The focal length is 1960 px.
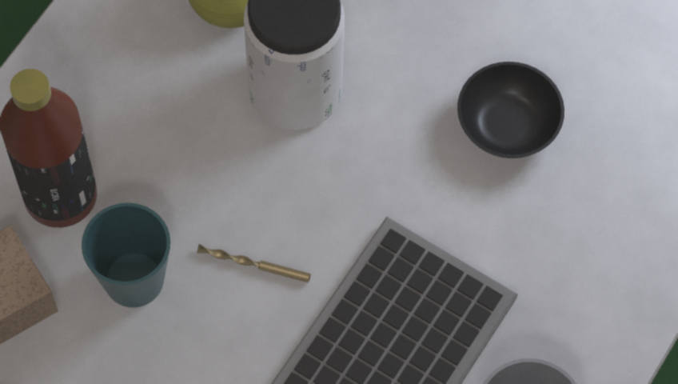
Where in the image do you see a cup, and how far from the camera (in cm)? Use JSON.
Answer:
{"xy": [128, 252], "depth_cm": 165.6}

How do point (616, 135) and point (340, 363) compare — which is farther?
point (616, 135)

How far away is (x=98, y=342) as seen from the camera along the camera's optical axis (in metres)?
1.630

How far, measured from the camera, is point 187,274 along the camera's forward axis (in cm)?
165.6

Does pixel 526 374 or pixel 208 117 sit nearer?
pixel 526 374

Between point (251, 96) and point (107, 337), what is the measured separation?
0.804ft

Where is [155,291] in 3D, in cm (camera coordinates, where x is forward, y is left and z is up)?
(162.5, 15.2, -8.3)

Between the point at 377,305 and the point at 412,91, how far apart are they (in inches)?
8.30

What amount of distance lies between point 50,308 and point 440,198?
0.345 m

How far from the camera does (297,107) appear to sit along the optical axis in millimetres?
1666

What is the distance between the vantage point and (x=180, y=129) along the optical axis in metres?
1.711

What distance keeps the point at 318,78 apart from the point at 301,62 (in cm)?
3.9

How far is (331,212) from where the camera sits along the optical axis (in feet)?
5.515

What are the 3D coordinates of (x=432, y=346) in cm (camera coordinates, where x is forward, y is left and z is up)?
(161.5, -7.7, -12.8)

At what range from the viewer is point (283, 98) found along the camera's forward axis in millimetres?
1652

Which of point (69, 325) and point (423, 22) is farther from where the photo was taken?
point (423, 22)

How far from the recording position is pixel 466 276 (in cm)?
164.0

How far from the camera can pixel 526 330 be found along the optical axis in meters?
1.640
